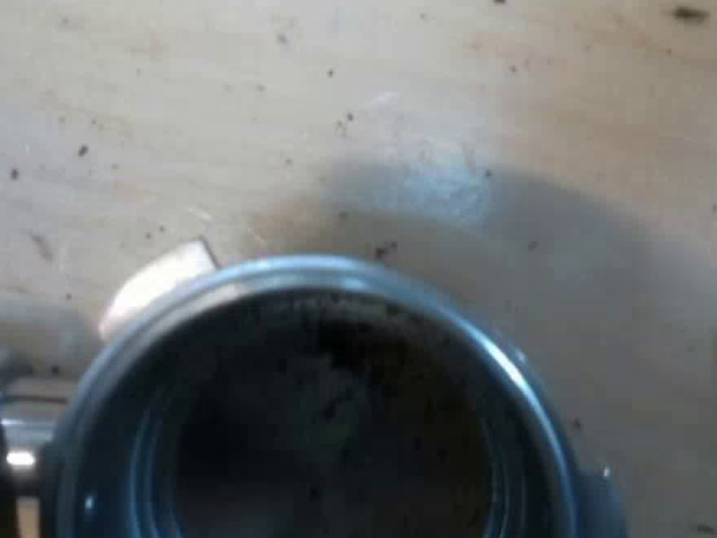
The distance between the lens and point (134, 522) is 5 inches.
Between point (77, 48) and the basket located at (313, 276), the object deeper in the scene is point (77, 48).
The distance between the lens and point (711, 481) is 5 inches.
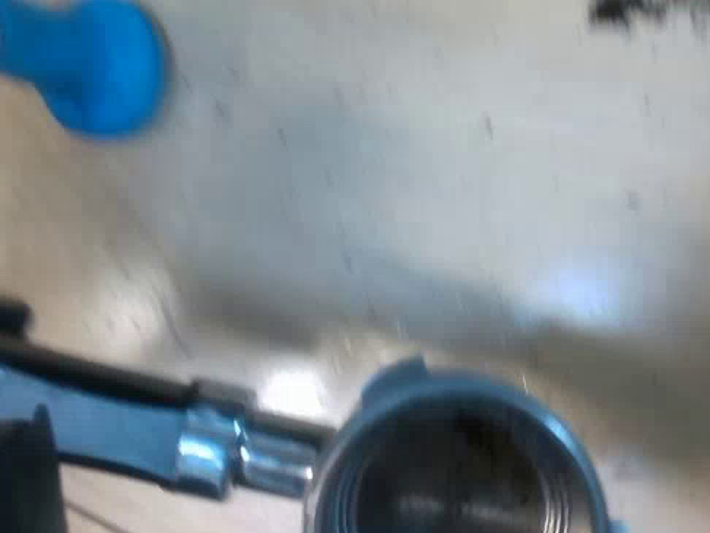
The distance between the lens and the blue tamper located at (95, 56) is 12 inches.
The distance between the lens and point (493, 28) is 12 inches.
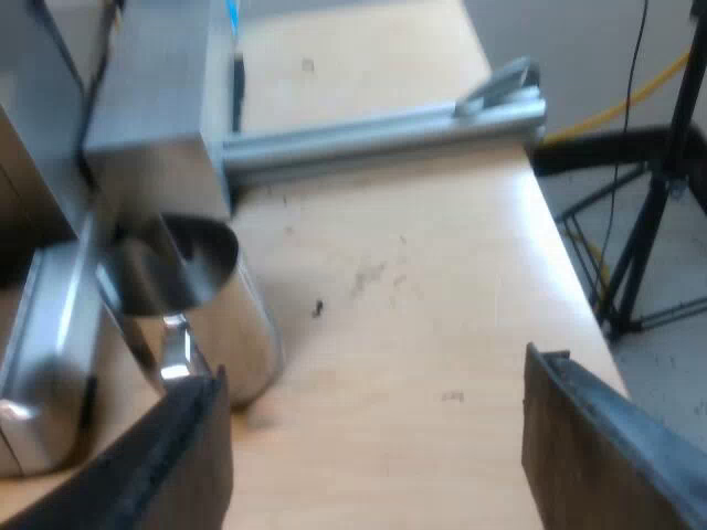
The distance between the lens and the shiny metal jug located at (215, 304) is 13 inches.
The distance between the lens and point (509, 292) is 17 inches.
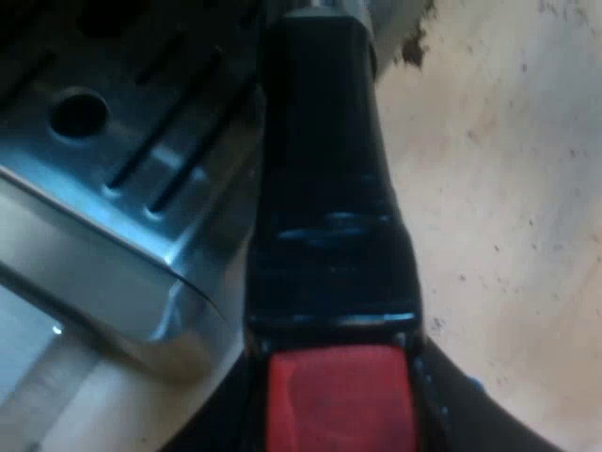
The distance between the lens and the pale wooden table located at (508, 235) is 10 inches.
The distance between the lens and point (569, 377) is 9 inches.
